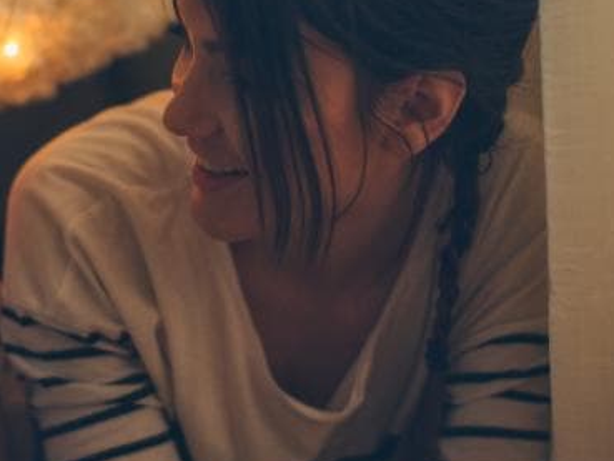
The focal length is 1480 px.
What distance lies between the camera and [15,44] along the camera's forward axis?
1.29m

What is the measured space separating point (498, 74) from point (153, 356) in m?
0.34

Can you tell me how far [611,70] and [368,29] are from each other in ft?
0.54

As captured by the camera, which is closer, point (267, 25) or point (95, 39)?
point (267, 25)

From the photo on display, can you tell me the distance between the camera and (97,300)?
3.75ft

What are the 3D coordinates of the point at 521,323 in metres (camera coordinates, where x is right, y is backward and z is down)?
(0.17, -1.16, 0.07)

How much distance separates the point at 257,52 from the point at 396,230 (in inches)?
9.8

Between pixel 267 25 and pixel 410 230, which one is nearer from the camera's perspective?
pixel 267 25

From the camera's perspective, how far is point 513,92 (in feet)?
4.10

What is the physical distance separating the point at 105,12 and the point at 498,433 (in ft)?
1.69

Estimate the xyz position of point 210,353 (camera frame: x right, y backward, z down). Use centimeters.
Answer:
(-8, -116, 10)

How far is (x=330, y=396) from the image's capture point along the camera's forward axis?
1202 mm

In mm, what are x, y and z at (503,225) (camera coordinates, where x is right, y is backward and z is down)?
(153, -1173, -4)

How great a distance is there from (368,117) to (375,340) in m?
0.21

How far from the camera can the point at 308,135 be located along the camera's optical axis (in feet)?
3.38

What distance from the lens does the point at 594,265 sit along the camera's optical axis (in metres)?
1.04

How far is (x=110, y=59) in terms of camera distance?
1.37 meters

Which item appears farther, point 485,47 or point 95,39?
point 95,39

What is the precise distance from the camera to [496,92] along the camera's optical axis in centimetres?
110

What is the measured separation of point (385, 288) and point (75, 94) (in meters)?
0.46

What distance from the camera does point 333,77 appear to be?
1020 mm
